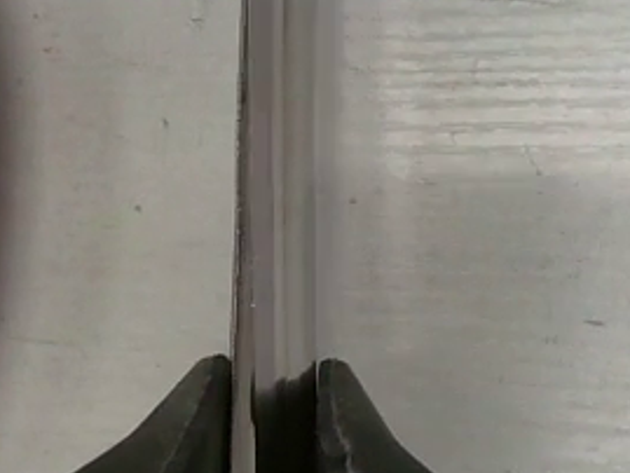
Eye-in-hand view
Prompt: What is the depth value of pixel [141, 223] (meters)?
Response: About 0.182 meters.

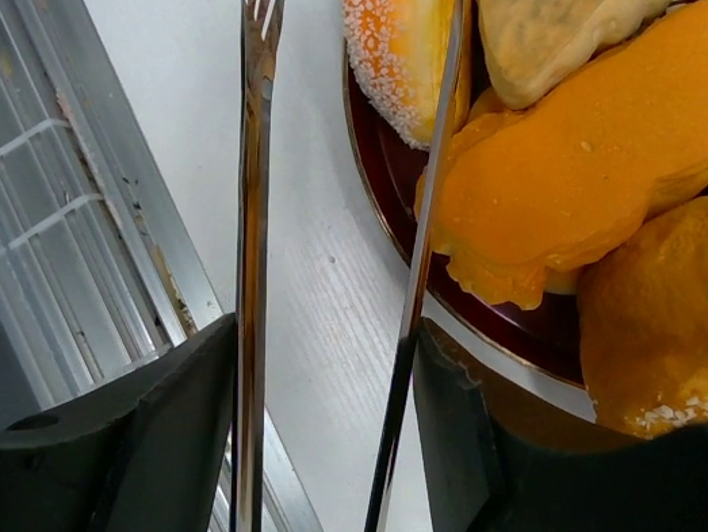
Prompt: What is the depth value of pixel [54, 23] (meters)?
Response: About 0.310 meters.

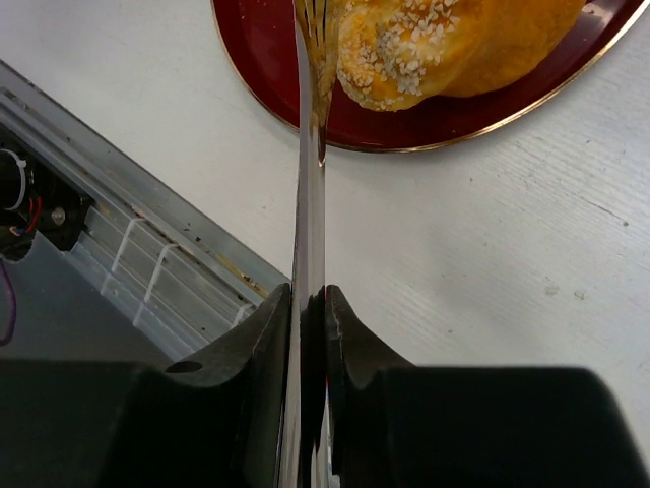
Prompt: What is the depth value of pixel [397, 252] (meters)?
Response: About 0.285 meters.

